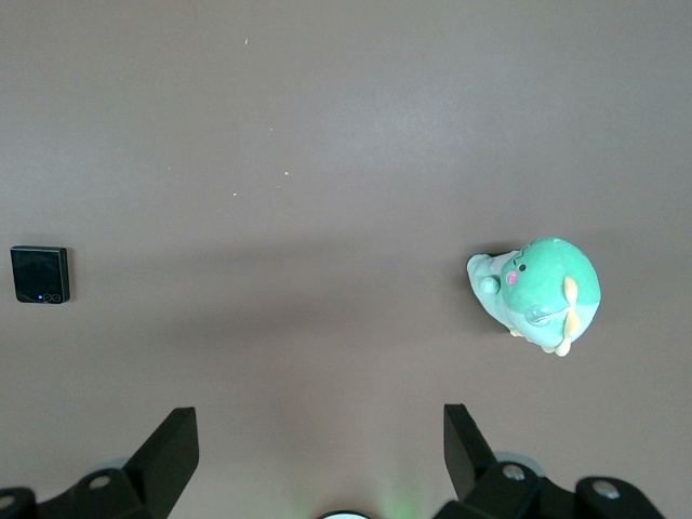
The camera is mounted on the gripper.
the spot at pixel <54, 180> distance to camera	59.5 centimeters.
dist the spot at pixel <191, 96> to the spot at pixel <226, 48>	8.0 centimeters.
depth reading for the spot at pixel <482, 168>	58.5 centimeters.
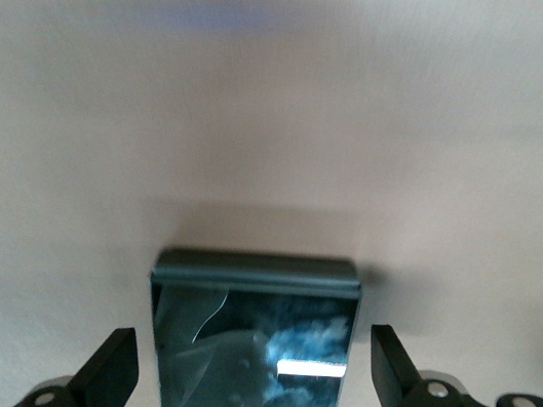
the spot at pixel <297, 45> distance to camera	11.0 centimeters.
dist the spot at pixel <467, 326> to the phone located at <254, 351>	8.4 centimeters.
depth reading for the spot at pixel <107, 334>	16.1 centimeters.
